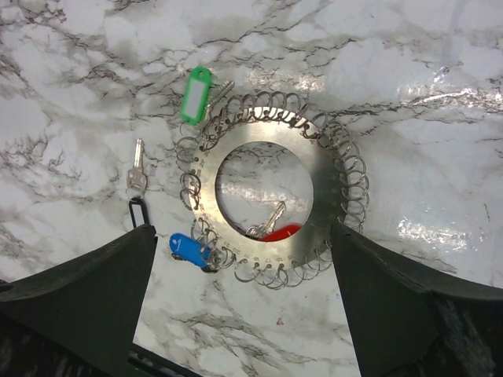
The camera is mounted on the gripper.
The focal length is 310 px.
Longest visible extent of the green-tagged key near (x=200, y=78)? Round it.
I'd guess 2 in.
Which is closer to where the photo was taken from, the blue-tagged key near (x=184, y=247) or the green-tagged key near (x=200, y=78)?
The green-tagged key is closer.
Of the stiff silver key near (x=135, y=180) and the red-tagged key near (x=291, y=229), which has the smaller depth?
The red-tagged key, it seems.
